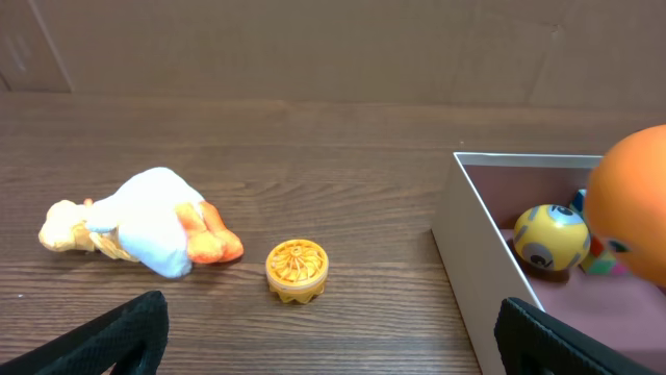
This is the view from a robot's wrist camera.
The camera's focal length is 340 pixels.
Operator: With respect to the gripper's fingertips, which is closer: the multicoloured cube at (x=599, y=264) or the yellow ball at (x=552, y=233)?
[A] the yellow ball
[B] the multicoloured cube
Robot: [A]
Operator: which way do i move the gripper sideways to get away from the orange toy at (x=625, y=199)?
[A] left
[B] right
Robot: [A]
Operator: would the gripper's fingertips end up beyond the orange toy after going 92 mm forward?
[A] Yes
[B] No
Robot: [A]
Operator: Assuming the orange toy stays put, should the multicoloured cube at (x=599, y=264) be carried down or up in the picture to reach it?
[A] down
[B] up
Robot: [B]
